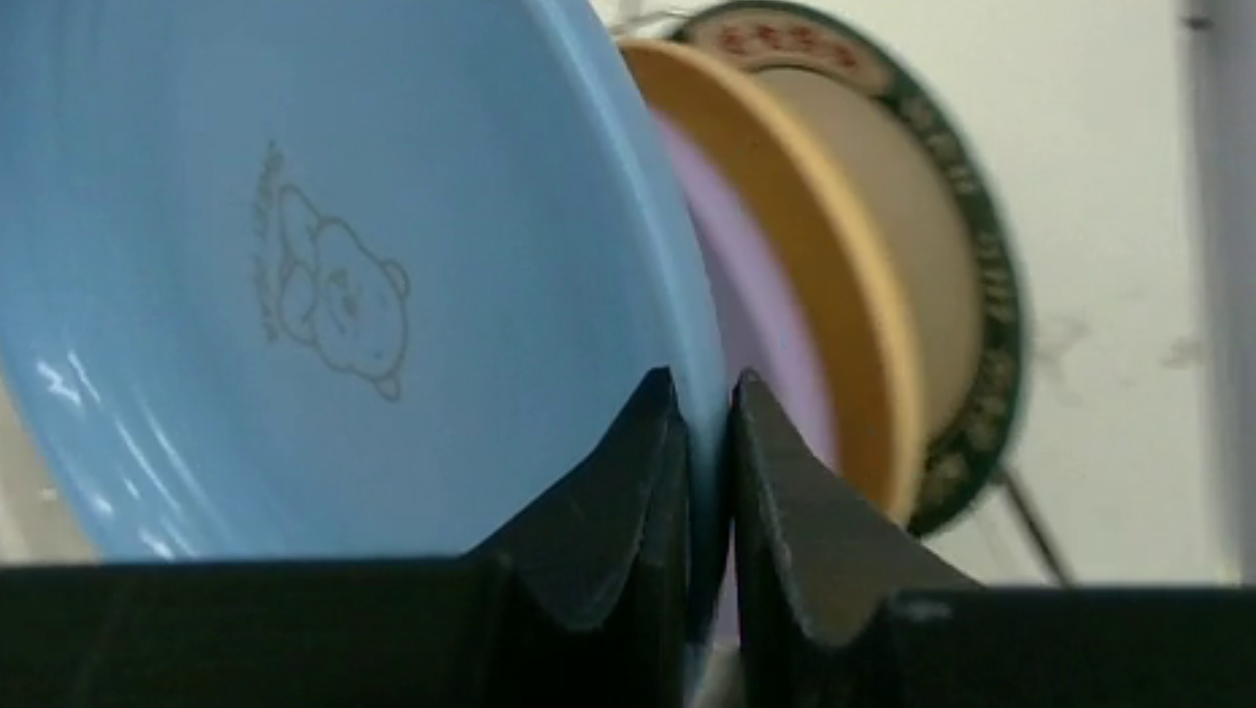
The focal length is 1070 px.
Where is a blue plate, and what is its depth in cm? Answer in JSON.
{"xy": [320, 220], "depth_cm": 19.6}
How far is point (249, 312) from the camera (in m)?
0.214
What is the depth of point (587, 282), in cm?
15.9
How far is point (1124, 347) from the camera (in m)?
0.544
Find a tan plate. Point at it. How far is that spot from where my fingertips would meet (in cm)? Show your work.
Where the fingertips would meet: pixel (706, 363), depth ≈ 14.9 cm
Tan plate: pixel (830, 244), depth ≈ 28.8 cm
Ahead = object depth - fingertip depth = 28.8 - 14.9 = 13.9 cm
Right of the fingertips ≈ 3.2 cm
Down from the fingertips ≈ -1.5 cm
Distance = √(ahead² + right² + down²) = √(13.9² + 3.2² + (-1.5)²) = 14.3 cm
